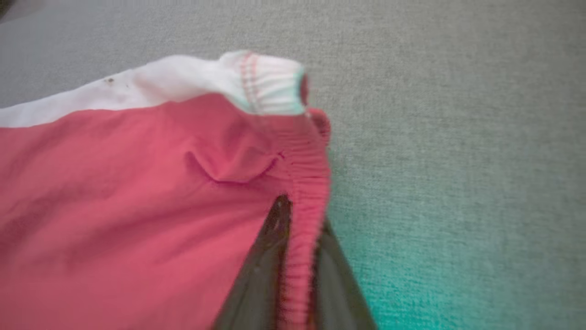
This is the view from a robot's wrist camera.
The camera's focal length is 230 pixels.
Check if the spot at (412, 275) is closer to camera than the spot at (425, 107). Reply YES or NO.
YES
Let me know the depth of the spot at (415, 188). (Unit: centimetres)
around 10.1cm
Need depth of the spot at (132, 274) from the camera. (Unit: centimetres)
around 9.9cm
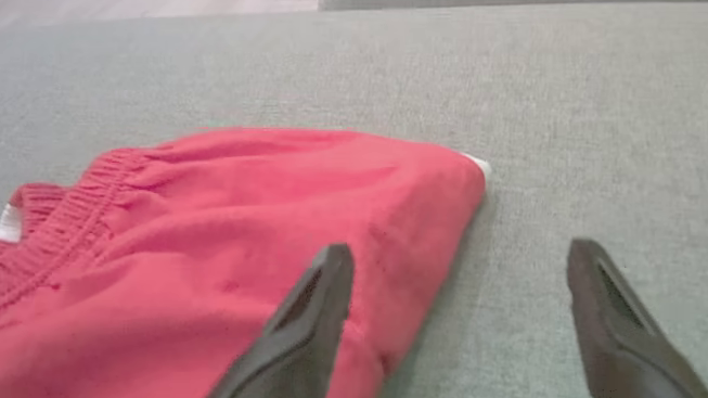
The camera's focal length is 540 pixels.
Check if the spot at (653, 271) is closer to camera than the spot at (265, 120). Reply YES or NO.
YES
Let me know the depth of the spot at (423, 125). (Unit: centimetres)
around 25.2cm
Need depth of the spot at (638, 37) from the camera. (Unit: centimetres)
around 27.7cm
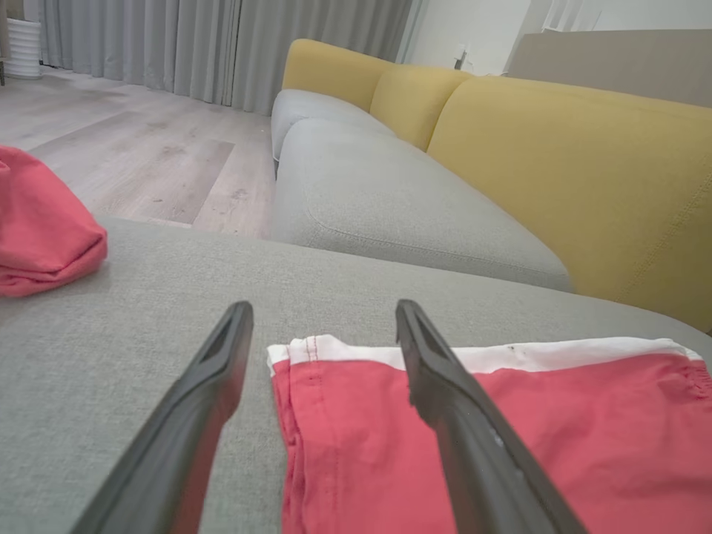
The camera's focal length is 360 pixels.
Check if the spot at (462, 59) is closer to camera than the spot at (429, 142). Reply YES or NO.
NO
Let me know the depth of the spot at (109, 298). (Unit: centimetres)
around 23.8cm
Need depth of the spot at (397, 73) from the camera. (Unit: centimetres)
around 222.7cm
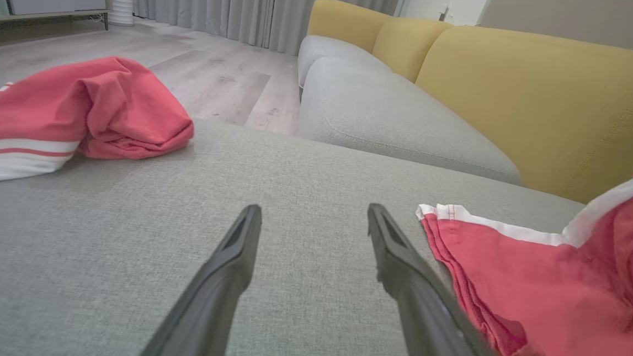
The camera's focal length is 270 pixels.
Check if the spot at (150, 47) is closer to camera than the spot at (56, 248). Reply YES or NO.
NO
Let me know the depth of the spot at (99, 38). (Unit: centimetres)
around 200.6cm
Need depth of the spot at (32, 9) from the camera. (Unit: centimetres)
around 155.6cm
